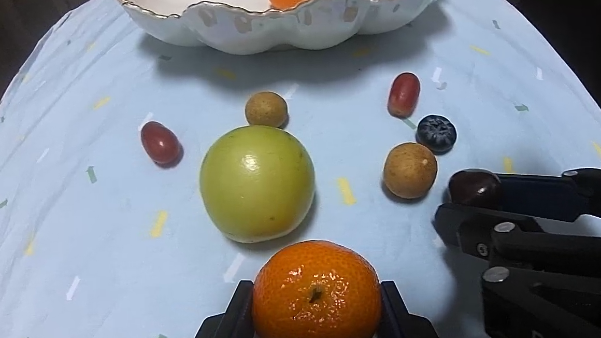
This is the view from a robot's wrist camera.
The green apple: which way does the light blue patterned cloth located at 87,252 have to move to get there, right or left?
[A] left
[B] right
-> B
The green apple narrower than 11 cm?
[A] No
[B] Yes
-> B
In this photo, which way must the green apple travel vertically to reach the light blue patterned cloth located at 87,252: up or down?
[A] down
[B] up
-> A
